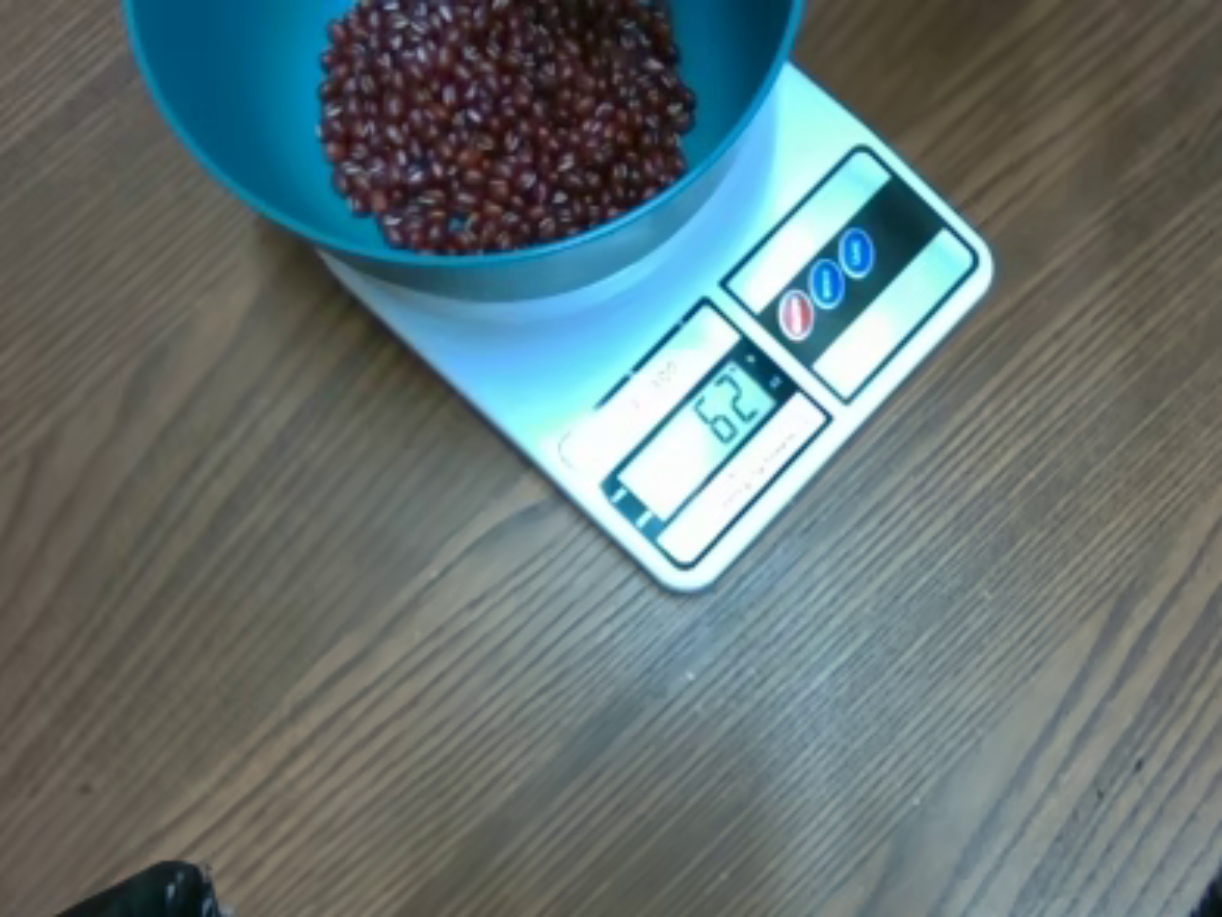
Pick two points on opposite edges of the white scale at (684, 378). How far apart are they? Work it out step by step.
True size ≈ 15.0 cm
Edges: (508, 435), (827, 98)
Size in pixels = √((827 − 508)² + (435 − 98)²) = 464 px
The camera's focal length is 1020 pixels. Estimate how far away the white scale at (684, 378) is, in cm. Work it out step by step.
Distance from the camera = focal length × true size ÷ size in pixels = 1020 × 15.0 ÷ 464 = 33.0 cm
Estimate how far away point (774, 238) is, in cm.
32.0
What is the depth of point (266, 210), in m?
0.231
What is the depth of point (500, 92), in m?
0.296
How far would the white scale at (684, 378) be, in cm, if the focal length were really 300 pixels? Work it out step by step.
Distance from the camera = focal length × true size ÷ size in pixels = 300 × 15.0 ÷ 464 = 9.7 cm
